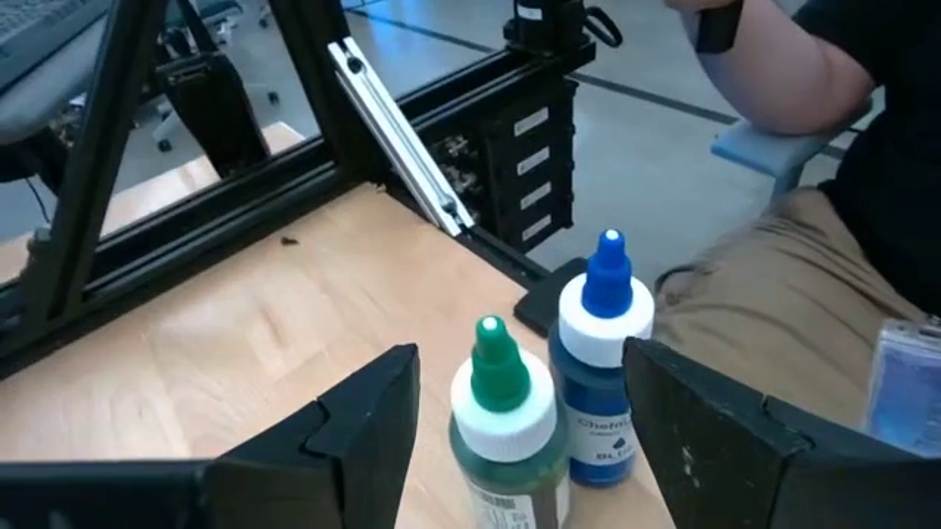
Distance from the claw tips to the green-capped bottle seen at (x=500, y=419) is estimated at 1.8 centimetres.
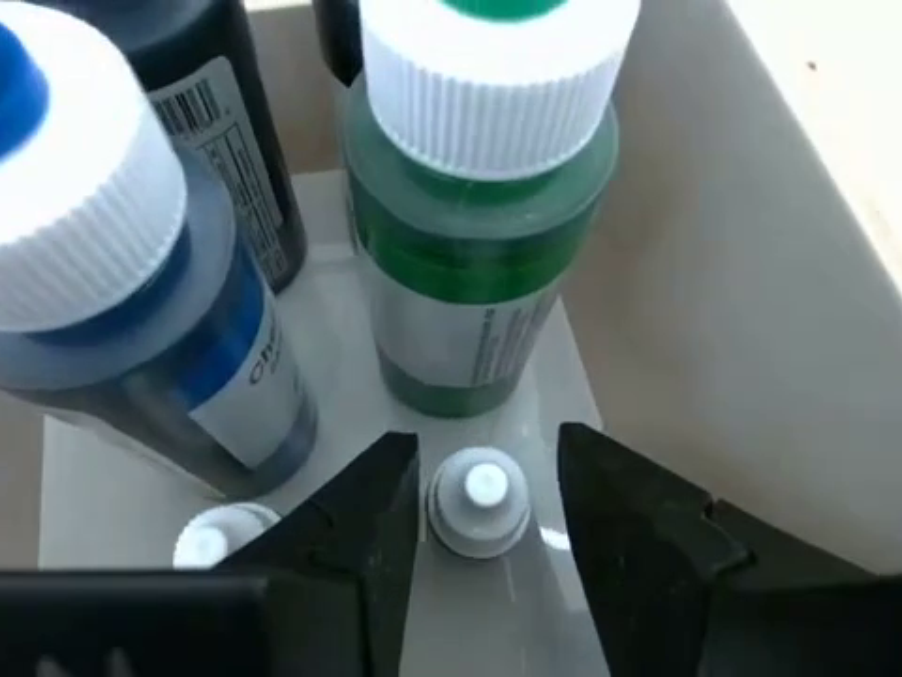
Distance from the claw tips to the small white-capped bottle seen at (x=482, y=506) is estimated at 1.1 centimetres.
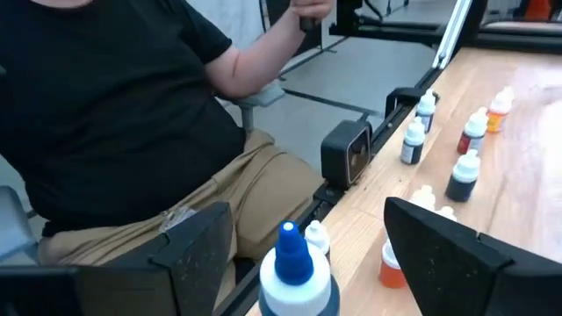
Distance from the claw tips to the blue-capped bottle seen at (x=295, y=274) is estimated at 2.5 centimetres.
